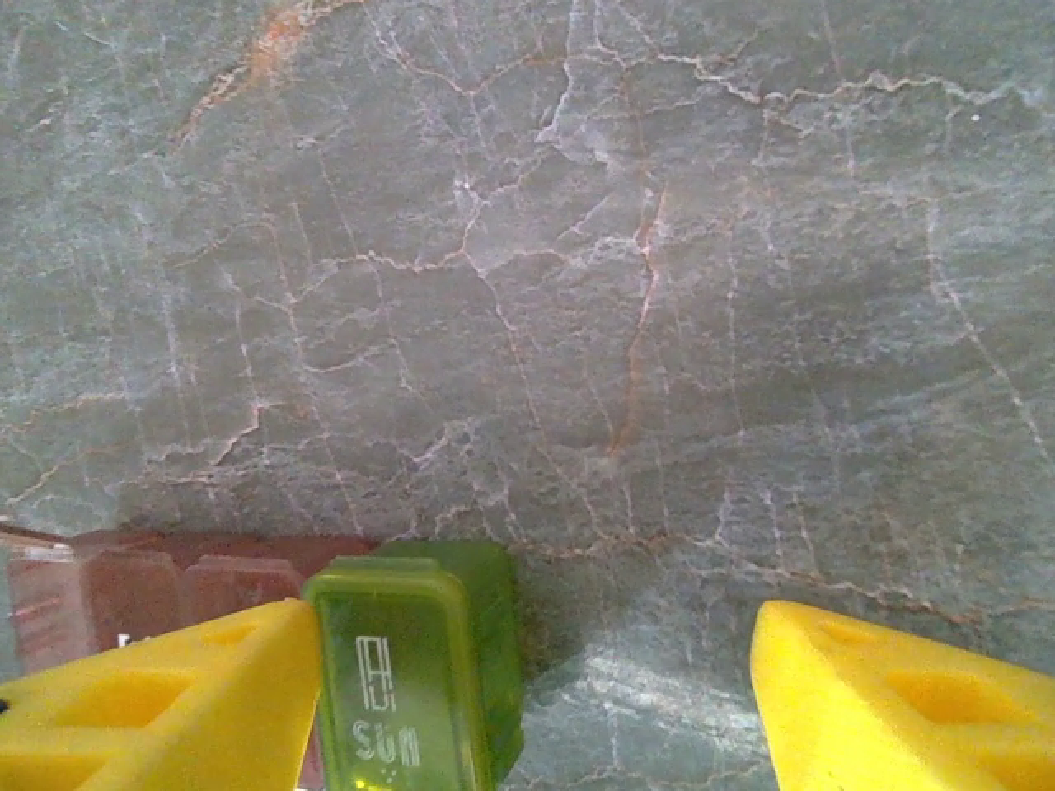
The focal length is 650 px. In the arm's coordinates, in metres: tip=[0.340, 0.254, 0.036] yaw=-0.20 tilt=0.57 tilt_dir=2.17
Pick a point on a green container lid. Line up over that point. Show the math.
Green container lid: at (422, 684)
Going straight down, the gripper lands at: (579, 590)
Offset right in the image ≈ -0.016 m
Offset up in the image ≈ -0.008 m
Image right, in the arm's axes = (cos(yaw), sin(yaw)) = (cos(-0.20), sin(-0.20)) = (0.980, -0.199)
Image up, in the arm's axes = (-sin(yaw), cos(yaw)) = (0.199, 0.980)
Move = offset right * image right + offset up * image up = -0.016 * (0.980, -0.199) + (-0.008) * (0.199, 0.980) = (-0.017, -0.005) m
New position = tip + move = (0.340, 0.254) + (-0.017, -0.005) = (0.323, 0.249) m
Distance to move = sqrt((-0.017)^2 + (-0.005)^2) = 0.018 m
Lined up before the move (within 0.02 m)? 0.018 < 0.02, so yes
